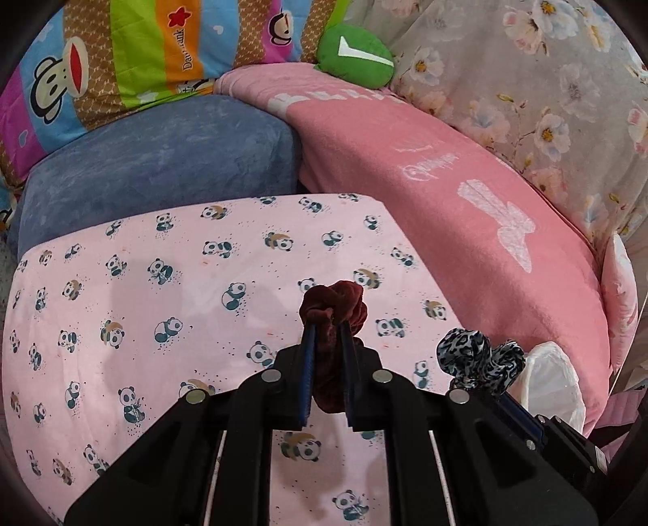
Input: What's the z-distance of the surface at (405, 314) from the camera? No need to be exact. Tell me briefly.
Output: The surface at (405, 314) sits 0.28 m from the camera.
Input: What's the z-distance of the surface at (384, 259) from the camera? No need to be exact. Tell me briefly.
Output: The surface at (384, 259) sits 0.32 m from the camera.
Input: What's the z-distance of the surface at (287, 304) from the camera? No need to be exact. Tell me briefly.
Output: The surface at (287, 304) sits 0.25 m from the camera.
